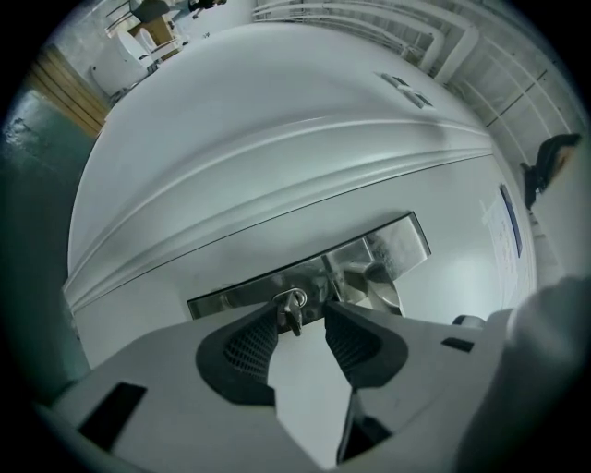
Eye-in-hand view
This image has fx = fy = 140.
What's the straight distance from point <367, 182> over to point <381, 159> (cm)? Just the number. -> 4.8
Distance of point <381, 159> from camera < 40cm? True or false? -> True
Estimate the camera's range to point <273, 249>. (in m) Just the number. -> 0.155
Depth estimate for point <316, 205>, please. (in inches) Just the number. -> 6.5
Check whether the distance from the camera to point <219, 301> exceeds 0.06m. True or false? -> True
